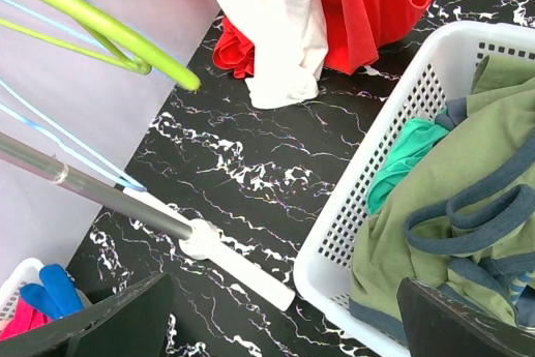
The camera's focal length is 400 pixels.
Left or right of the gripper: the basket at (438,75)?
Answer: Right.
Left or right of the gripper: the red garment at (368,15)?
Answer: Right.
Would the hand remain short of the basket at (438,75) following a 50 centimetres forward move along its axis? Reply YES or NO.
Answer: NO.
distance from camera to the red garment at (368,15)? Give it in centimetres. A rough figure will do.
Answer: Around 47 centimetres.
